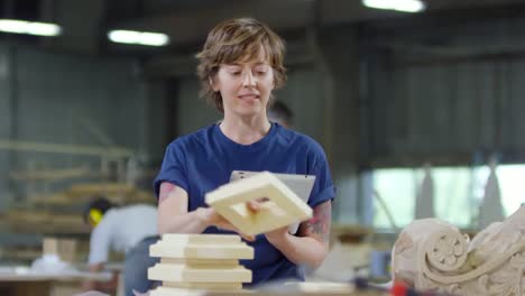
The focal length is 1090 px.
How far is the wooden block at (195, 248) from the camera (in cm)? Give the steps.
Endpoints: (150, 246), (253, 248)
Physical size ≈ 21.5 cm
Size in pixels = sqrt((253 - 150)^2 + (248 - 246)^2) = 103 px
Distance = focal length * physical size / size in pixels = 1090 * 21.5 / 103 = 227.5 cm
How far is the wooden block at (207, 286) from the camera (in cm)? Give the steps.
Endpoints: (162, 285), (242, 286)
Physical size ≈ 16.5 cm
Size in pixels = sqrt((242 - 162)^2 + (286 - 285)^2) = 80 px
Distance = focal length * physical size / size in pixels = 1090 * 16.5 / 80 = 224.8 cm
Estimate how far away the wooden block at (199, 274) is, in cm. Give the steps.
Endpoints: (147, 272), (251, 275)
Physical size ≈ 21.4 cm
Size in pixels = sqrt((251 - 147)^2 + (275 - 272)^2) = 104 px
Distance = focal length * physical size / size in pixels = 1090 * 21.4 / 104 = 224.3 cm
